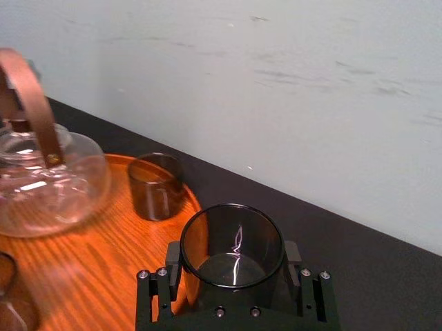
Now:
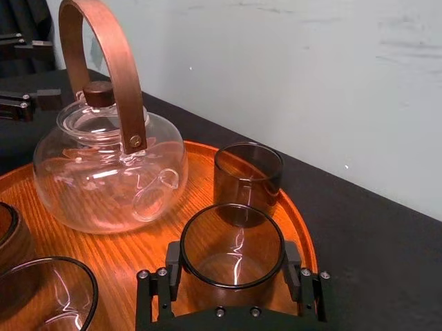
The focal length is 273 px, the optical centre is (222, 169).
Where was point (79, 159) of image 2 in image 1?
[8, 176]
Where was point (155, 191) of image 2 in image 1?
[78, 198]
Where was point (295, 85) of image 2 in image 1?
[203, 103]
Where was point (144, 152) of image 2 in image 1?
[65, 166]
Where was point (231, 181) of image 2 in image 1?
[141, 186]
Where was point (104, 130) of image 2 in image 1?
[30, 151]
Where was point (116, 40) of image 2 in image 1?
[30, 83]
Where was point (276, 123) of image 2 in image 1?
[194, 135]
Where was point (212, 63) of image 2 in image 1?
[137, 84]
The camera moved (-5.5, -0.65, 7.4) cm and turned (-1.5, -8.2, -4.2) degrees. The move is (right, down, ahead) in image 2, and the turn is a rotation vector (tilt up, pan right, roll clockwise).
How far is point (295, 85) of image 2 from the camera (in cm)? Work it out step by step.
Match in image 1: (203, 103)
Lens distortion: small
With the camera's turn undone = (203, 103) rotated by (1.5, 8.2, 4.2) degrees = (247, 95)
Disparity in x = 247 − 295 = -48 px
Pixels from centre = 247 − 222 = 25 px
Depth = (focal length × move right − pixels from centre × move ahead) ÷ disparity = (273 × (-5.5) − 25 × 7.4) ÷ (-48) = (-1501.5 − 185) ÷ (-48) = -1686.5 ÷ (-48) = 35.1 cm
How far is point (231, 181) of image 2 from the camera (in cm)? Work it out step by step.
Match in image 1: (141, 186)
Lens distortion: small
With the camera's turn undone = (141, 186) rotated by (1.5, 8.2, 4.2) degrees = (181, 174)
Disparity in x = 181 − 231 = -50 px
Pixels from centre = 181 − 222 = -41 px
Depth = (focal length × move right − pixels from centre × move ahead) ÷ disparity = (273 × (-5.5) − (-41) × 7.4) ÷ (-50) = (-1501.5 − (-303.4)) ÷ (-50) = -1198.1 ÷ (-50) = 24.0 cm
